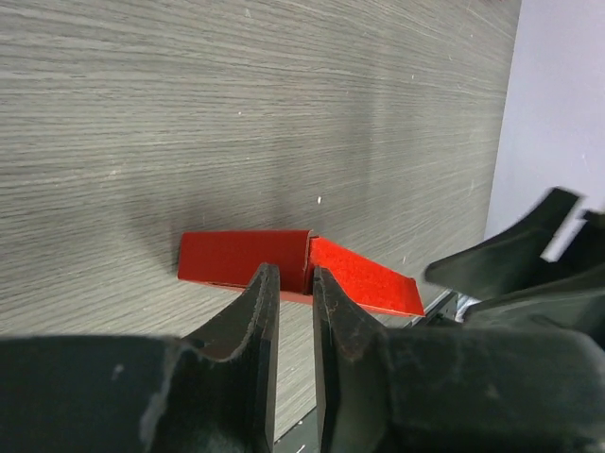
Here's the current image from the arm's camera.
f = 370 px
1. How much distance separates the camera from pixel (x=437, y=324)?
(A) 50.2cm
(B) 27.3cm
A
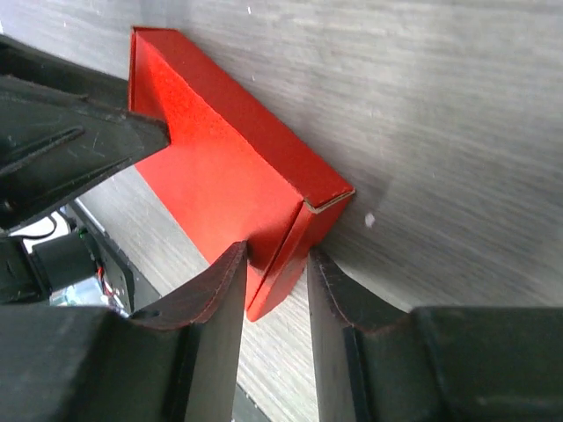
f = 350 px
2. How much distance separates the camera from pixel (x=384, y=321)?
(A) 10.8cm
(B) 7.2cm
(C) 16.2cm
B
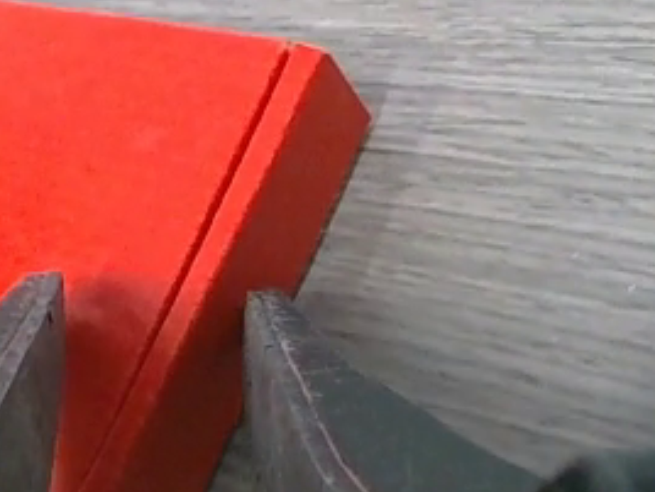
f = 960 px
3. How much distance separates the camera from pixel (x=406, y=84)?
(A) 16.5cm
(B) 25.3cm
A
